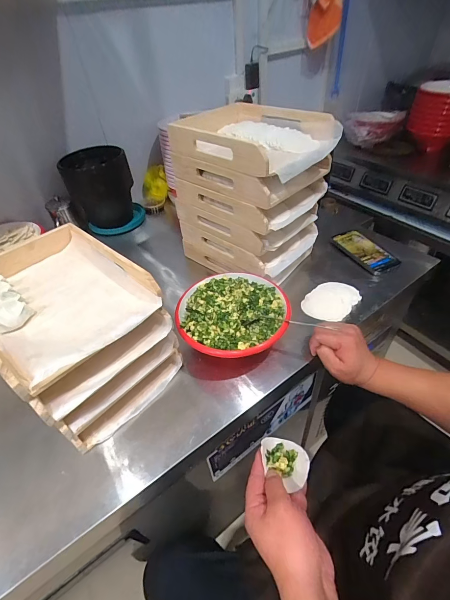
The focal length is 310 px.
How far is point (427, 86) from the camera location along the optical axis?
3.771ft

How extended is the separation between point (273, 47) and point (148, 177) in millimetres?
642

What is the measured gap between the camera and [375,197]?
4.063 ft

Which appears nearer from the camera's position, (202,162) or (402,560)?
(402,560)

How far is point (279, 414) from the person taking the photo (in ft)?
1.996

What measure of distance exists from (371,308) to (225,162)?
15.70 inches

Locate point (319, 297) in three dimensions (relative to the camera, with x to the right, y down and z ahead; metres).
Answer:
(0.195, -0.005, 0.627)

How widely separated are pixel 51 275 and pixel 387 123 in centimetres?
138.8

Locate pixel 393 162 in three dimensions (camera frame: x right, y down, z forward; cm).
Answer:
(67.7, -55.1, 122.3)

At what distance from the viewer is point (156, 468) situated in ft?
1.384

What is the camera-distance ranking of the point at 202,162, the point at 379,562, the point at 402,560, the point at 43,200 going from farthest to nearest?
the point at 43,200
the point at 202,162
the point at 379,562
the point at 402,560

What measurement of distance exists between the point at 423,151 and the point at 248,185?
107.0 centimetres

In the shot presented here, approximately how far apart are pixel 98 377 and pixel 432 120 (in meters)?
1.406

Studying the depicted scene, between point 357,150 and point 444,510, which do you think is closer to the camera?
point 444,510

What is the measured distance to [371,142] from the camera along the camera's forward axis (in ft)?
4.198

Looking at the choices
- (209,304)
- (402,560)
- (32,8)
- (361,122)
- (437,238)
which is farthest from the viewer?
(361,122)

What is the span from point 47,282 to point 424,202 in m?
1.242

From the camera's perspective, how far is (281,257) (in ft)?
2.123

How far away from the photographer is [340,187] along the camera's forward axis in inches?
51.81

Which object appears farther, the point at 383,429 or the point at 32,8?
the point at 32,8

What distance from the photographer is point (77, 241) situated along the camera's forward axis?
1.749 feet

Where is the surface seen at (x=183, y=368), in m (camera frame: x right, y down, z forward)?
(-0.073, 0.121, 0.539)

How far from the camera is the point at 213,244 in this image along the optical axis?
67.6 cm
